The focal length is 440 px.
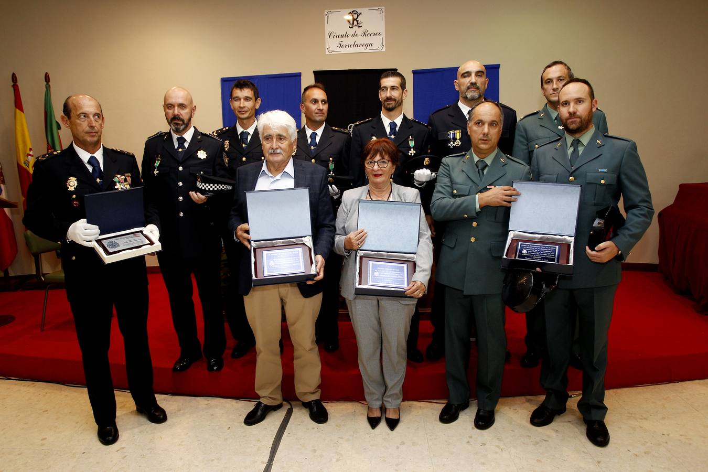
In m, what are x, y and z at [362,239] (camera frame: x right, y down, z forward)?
(0.05, 0.02, 2.31)

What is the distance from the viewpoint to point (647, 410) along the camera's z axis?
2.73 m

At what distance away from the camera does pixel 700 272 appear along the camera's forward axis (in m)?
3.99

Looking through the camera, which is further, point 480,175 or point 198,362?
point 198,362

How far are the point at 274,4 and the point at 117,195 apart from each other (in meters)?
4.04

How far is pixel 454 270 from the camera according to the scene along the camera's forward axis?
2.46m

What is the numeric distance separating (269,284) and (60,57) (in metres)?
5.21

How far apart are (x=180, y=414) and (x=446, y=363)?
170 cm

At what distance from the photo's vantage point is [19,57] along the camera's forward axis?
17.9ft

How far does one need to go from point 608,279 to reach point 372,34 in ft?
13.8

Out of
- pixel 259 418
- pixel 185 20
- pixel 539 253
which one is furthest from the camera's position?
pixel 185 20

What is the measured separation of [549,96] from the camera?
310cm

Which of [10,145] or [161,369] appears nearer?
[161,369]

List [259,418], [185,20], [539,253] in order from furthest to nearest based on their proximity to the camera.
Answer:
[185,20], [259,418], [539,253]

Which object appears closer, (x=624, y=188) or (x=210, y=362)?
(x=624, y=188)

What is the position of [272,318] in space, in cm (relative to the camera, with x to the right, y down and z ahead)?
(-46, 47, 251)

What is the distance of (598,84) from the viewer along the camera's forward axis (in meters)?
5.21

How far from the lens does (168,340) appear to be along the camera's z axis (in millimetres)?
3471

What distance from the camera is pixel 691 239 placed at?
4.19m

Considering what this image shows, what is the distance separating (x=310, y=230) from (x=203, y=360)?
146 centimetres

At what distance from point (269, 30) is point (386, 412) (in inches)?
185

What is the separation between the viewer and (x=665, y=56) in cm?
510

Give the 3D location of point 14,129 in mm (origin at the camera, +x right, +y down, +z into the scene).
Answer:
(-4253, -1337, 5523)
